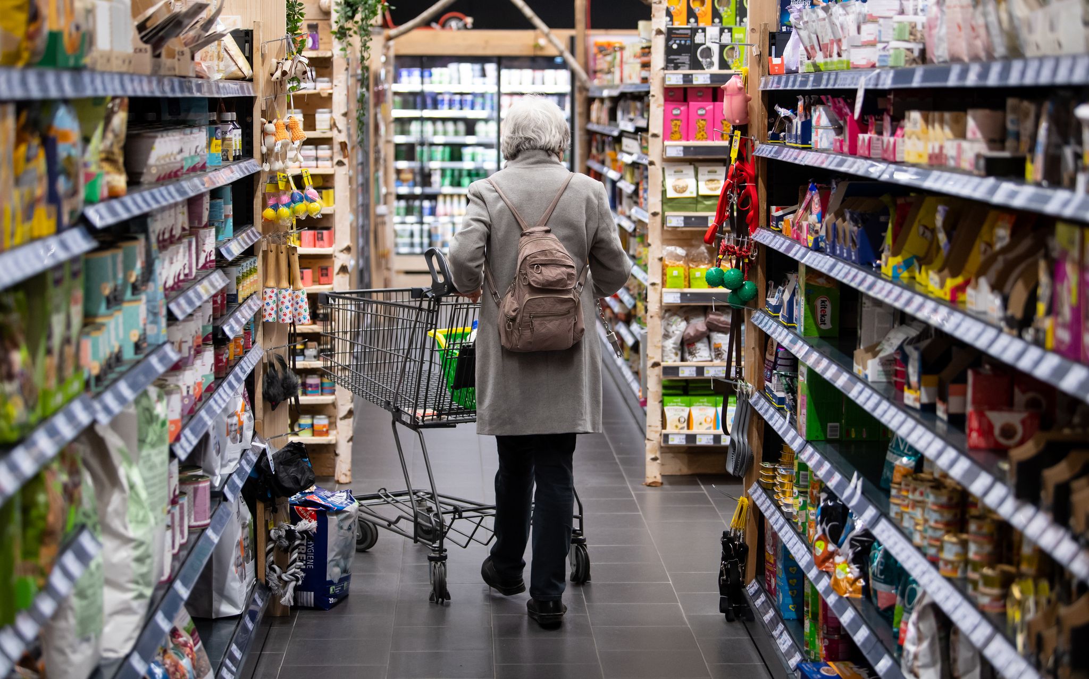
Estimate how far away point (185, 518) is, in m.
3.193
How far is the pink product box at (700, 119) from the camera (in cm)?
634.4
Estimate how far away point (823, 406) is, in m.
3.760
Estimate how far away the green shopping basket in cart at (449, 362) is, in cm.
478.9
